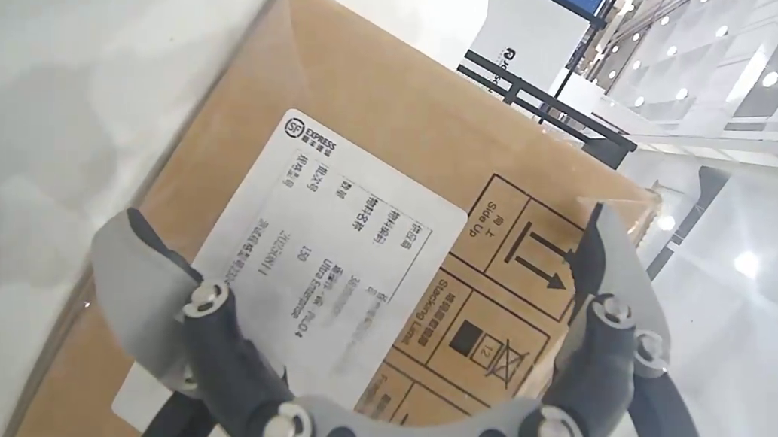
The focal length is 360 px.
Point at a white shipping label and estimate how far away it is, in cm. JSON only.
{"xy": [319, 255], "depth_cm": 12.6}
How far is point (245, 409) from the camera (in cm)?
6.1
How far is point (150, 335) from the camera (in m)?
0.073
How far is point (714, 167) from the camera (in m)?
4.268
